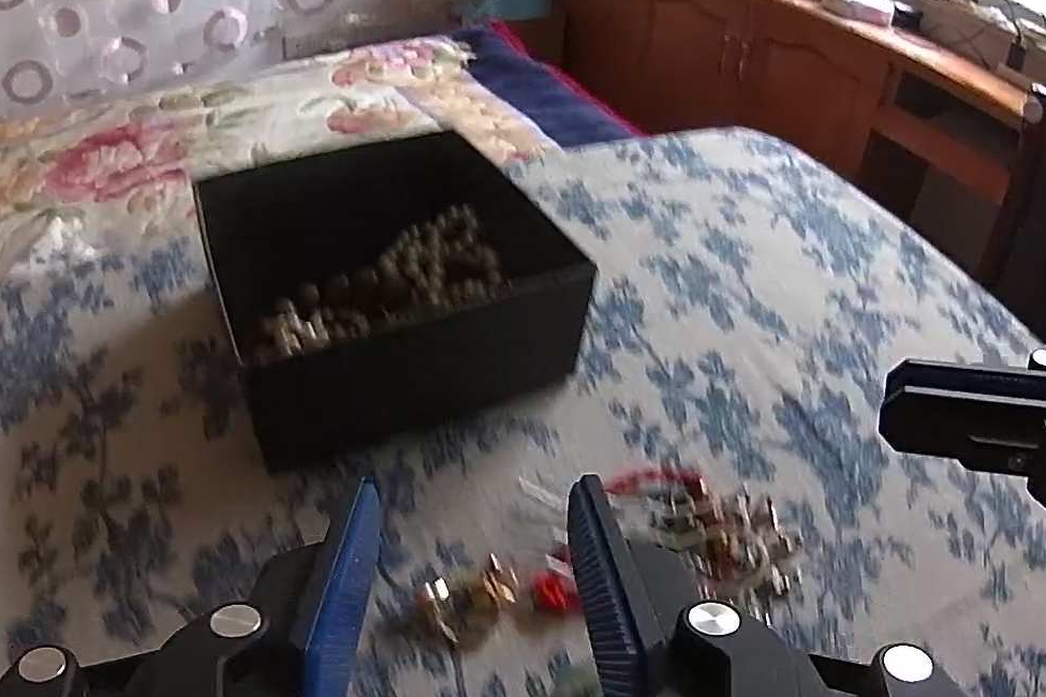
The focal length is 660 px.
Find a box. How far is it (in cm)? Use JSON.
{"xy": [312, 218], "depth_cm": 30.0}
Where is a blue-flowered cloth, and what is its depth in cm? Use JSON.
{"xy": [14, 470], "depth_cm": 21.2}
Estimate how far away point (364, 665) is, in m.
0.175
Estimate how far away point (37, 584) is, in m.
0.179
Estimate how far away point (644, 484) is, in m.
0.230
